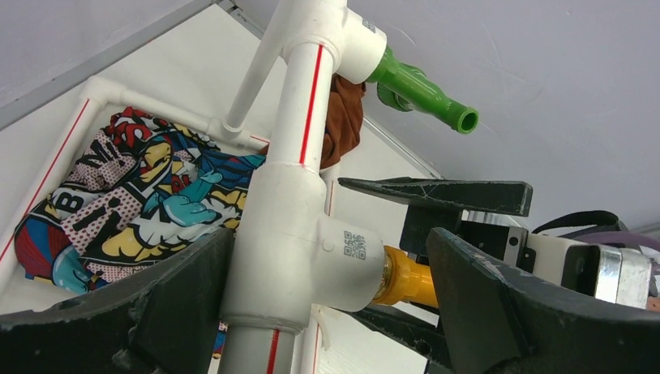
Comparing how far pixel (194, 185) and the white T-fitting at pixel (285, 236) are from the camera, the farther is pixel (194, 185).
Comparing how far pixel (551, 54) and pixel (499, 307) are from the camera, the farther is pixel (551, 54).
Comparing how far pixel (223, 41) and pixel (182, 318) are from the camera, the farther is pixel (223, 41).
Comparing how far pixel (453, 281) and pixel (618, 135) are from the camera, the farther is pixel (618, 135).
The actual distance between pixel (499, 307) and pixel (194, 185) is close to 44.9 centimeters.
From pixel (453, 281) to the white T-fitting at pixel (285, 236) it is 6.1 centimeters.
